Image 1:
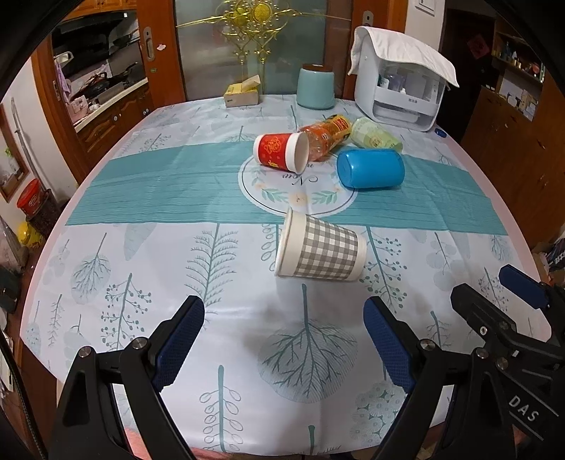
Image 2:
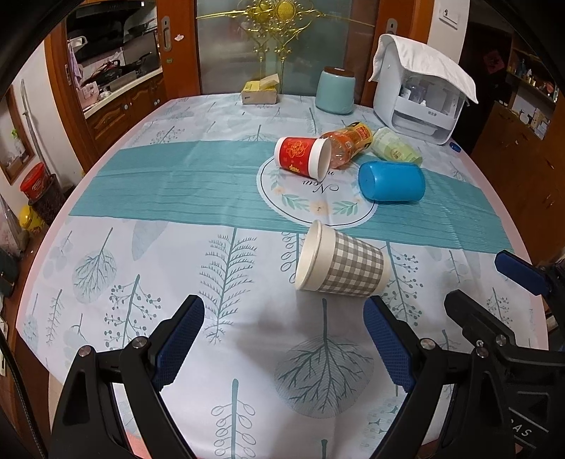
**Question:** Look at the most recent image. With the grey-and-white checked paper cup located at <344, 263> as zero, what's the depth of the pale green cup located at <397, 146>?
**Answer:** The depth gap between the grey-and-white checked paper cup located at <344, 263> and the farther pale green cup located at <397, 146> is 16.2 cm.

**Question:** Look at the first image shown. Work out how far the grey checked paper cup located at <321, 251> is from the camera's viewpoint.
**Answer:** Along the camera's viewing axis, the grey checked paper cup located at <321, 251> is 19.6 cm out.

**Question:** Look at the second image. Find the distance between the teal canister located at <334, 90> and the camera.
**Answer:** The teal canister located at <334, 90> appears at a camera distance of 47.3 cm.

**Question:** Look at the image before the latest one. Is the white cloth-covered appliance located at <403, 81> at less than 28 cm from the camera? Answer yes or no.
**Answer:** No.

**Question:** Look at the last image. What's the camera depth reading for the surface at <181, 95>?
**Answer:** The surface at <181, 95> is at a depth of 63.4 cm.

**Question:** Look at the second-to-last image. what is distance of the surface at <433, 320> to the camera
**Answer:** The distance from the camera to the surface at <433, 320> is 20.4 cm.

